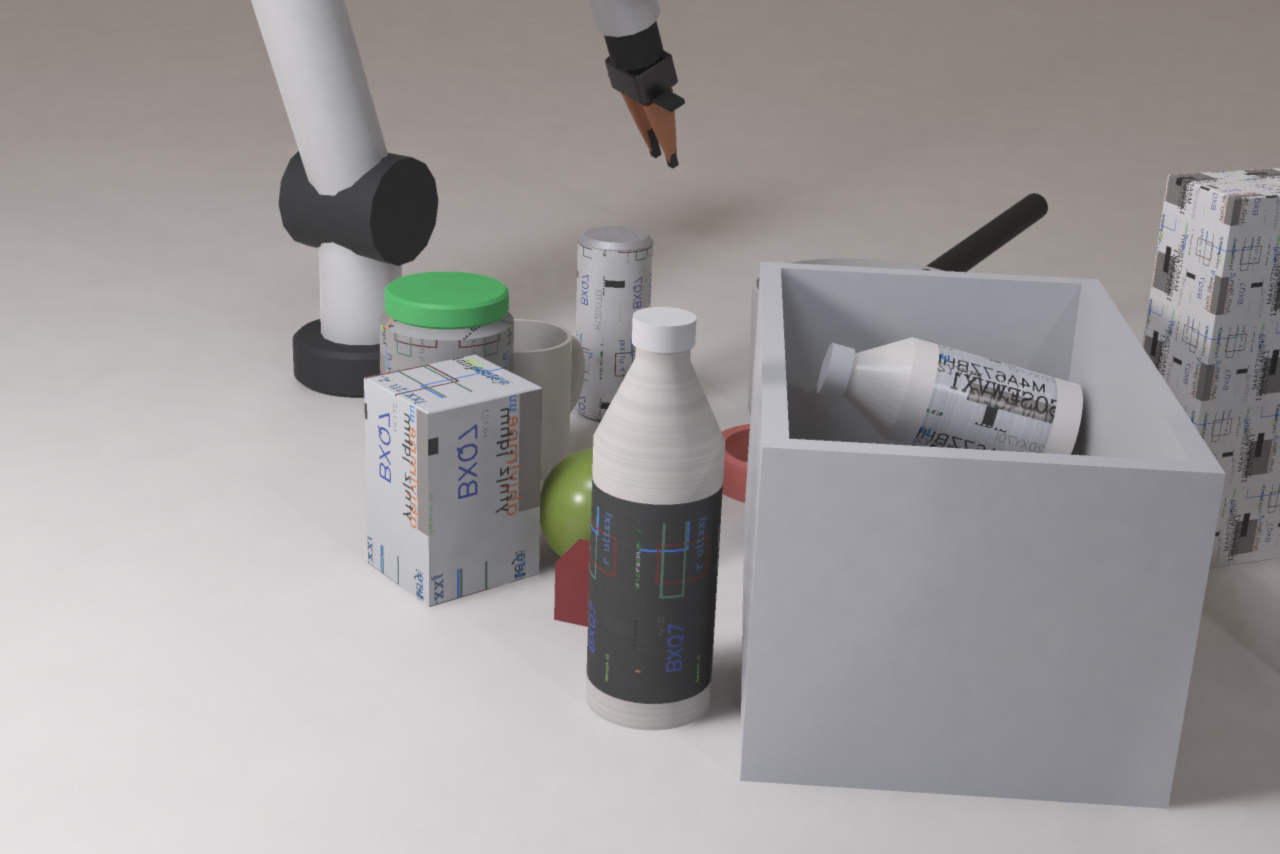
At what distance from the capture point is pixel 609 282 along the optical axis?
121.2 cm

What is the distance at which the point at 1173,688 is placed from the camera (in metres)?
0.791

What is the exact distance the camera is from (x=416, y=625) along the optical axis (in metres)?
0.956

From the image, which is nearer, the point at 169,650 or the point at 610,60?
the point at 169,650

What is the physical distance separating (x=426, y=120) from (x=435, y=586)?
136.0 centimetres

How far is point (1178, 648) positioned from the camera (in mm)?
784

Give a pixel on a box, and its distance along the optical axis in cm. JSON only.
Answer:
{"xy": [453, 477], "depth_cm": 95.8}

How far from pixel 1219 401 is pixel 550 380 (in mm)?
412

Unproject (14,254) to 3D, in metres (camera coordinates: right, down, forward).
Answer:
(-0.574, -0.158, 1.599)

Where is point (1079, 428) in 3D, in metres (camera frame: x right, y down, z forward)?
(0.253, 0.001, 1.004)

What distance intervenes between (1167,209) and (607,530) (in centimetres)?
41.5

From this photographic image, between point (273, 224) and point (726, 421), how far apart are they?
2.170 ft

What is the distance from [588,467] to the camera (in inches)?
39.39

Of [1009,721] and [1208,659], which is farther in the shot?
[1208,659]

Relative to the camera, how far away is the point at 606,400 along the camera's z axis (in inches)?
48.95

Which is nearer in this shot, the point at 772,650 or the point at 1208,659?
the point at 772,650

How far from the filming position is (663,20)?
314.6 centimetres

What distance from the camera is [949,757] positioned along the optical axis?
0.812 metres
